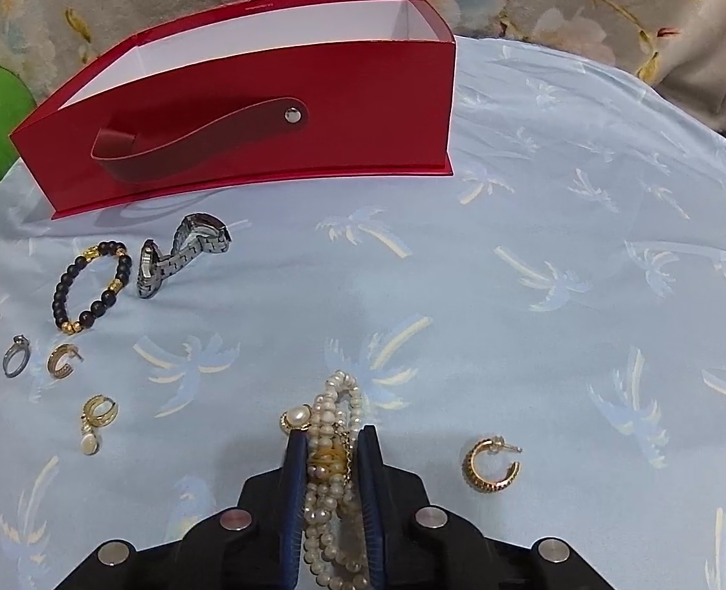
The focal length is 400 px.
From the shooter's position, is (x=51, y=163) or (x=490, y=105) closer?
(x=51, y=163)

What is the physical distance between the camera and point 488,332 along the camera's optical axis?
0.160 m

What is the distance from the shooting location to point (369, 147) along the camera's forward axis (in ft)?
0.808

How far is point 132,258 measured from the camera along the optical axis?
206 mm

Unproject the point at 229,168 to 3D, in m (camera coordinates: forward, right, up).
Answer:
(0.254, -0.089, 0.088)

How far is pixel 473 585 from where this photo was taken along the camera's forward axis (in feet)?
0.168

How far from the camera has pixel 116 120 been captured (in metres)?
0.213

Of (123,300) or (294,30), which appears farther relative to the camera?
(294,30)

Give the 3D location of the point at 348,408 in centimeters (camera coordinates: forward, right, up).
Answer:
(13.3, -0.5, -3.9)

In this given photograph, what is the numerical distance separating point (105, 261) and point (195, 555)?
8.22 inches

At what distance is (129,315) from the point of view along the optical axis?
0.568 feet

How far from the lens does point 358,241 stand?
205mm

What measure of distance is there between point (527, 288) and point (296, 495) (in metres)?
0.143

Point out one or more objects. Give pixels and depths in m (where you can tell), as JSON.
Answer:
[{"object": "bunched pearl necklace", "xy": [332, 477]}, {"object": "blue sheet", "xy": [589, 298], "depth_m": 0.174}, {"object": "beaded bracelet", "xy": [92, 283]}, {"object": "red box", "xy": [266, 102], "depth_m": 0.214}]

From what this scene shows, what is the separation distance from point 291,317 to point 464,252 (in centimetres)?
9.1

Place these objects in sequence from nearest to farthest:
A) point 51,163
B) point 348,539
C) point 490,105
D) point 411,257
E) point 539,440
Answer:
point 348,539 → point 539,440 → point 411,257 → point 51,163 → point 490,105

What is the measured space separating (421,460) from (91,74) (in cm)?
44.4

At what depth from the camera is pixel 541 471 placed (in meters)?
0.115
